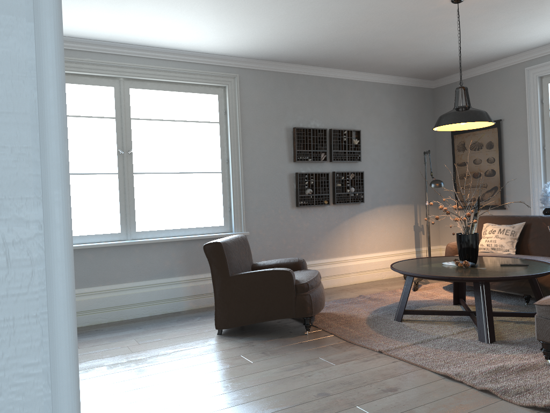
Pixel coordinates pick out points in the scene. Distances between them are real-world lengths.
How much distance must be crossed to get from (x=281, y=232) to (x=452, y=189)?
272 centimetres

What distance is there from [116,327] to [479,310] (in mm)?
3155

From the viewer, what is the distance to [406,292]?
4129mm

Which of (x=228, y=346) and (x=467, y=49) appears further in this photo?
(x=467, y=49)

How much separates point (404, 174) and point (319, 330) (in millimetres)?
3340

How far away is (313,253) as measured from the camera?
5883 millimetres

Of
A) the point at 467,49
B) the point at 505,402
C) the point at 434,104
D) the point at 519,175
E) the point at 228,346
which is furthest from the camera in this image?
the point at 434,104

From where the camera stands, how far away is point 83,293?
4558 millimetres

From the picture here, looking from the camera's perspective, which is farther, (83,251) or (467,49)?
(467,49)

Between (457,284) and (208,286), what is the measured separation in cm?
254

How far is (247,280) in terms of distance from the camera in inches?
154

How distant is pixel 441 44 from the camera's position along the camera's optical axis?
5.23 meters

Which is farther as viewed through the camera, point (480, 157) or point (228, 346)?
point (480, 157)

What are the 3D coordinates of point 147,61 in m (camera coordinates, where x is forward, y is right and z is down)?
(4.93, -1.31, -1.47)

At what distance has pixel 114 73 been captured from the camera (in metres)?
4.75

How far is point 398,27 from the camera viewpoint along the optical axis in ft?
15.2

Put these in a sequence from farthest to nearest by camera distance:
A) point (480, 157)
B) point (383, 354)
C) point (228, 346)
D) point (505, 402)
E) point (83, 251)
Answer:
point (480, 157) → point (83, 251) → point (228, 346) → point (383, 354) → point (505, 402)

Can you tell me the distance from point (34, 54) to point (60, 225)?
0.25 feet

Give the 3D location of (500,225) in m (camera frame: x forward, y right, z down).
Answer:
(5.30, 2.51, 0.25)

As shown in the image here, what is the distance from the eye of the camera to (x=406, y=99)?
22.0ft

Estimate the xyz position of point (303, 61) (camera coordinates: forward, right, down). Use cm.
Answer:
(560, 34, -167)

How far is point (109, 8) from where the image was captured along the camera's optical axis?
390cm

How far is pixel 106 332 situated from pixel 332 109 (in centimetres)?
370
